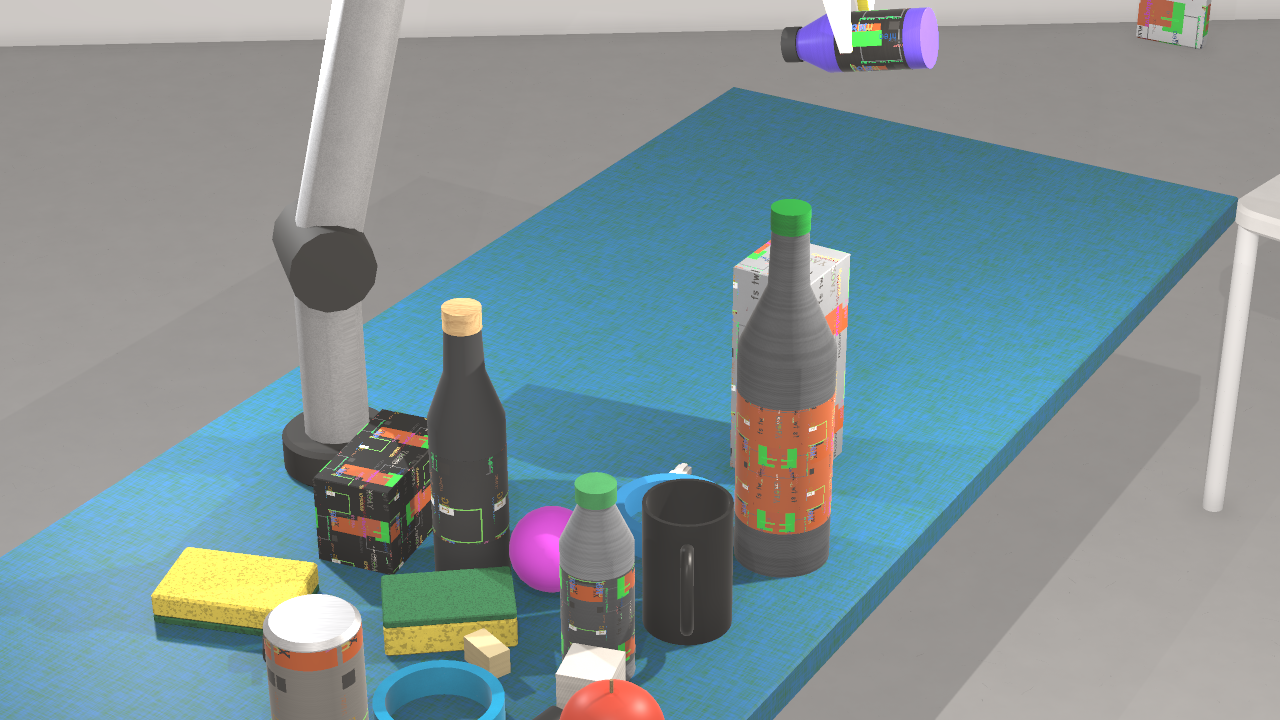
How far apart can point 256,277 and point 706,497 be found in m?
2.276

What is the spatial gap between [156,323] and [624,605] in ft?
7.354

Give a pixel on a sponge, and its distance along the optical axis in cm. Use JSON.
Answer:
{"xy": [229, 589], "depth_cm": 177.5}

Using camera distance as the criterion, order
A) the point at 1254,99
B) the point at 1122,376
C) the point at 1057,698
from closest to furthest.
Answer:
the point at 1057,698 → the point at 1122,376 → the point at 1254,99

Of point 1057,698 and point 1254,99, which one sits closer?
point 1057,698

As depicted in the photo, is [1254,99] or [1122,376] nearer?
[1122,376]

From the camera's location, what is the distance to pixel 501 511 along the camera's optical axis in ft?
5.915

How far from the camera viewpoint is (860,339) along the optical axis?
2.185m

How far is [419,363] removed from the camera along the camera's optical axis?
214.7cm

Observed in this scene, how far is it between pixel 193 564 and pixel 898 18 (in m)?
0.719

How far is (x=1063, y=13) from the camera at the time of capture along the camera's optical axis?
4973mm

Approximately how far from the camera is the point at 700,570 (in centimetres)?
172.2

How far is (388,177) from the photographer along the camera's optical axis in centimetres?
428.1

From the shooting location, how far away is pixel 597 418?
2.056 m

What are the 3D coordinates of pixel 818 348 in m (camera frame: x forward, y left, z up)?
(1.750, -0.134, 0.009)

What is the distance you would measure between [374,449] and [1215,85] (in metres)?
3.178

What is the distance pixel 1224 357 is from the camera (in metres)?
3.144

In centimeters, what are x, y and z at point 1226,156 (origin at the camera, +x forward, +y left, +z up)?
(434.9, -109.1, 37.9)
